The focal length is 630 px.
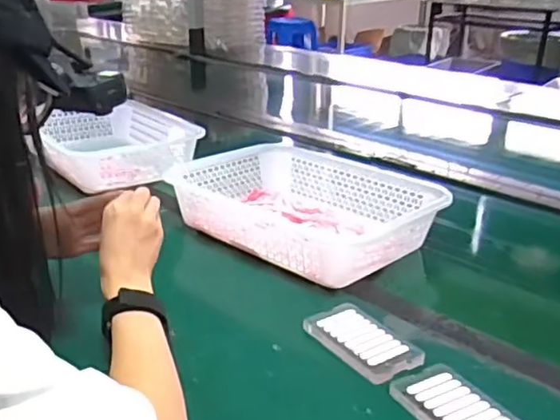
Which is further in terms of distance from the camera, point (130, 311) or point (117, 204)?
point (117, 204)

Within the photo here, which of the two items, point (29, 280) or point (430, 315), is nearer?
point (29, 280)

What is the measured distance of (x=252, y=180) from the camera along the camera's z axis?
3.606 ft

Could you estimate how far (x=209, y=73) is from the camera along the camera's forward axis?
2772 mm

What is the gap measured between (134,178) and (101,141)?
1.137ft

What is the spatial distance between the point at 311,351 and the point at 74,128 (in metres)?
0.962

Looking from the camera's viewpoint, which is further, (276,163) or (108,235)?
(276,163)

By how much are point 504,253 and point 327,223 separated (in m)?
0.995

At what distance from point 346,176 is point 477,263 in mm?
1031

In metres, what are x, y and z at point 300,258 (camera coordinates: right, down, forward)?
(0.026, 0.063, 0.809)

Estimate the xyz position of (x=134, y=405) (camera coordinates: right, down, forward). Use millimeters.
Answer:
(-107, 143, 445)

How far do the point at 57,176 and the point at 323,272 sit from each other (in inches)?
22.71

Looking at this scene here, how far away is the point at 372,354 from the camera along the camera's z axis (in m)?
0.647

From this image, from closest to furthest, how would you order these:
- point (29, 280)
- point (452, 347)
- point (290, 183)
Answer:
point (29, 280)
point (452, 347)
point (290, 183)

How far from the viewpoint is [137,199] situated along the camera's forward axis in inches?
25.28

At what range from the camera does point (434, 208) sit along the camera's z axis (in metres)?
0.915

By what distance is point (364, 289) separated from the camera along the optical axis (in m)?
0.810

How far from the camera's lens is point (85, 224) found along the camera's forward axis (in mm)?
698

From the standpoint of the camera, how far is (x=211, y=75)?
2775mm

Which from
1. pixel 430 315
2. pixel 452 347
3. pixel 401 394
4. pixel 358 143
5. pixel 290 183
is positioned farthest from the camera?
pixel 358 143

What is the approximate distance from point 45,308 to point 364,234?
0.491 metres

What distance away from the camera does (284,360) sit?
65.4 centimetres

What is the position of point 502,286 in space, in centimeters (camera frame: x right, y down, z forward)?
(64.0, 22.2, 183.6)
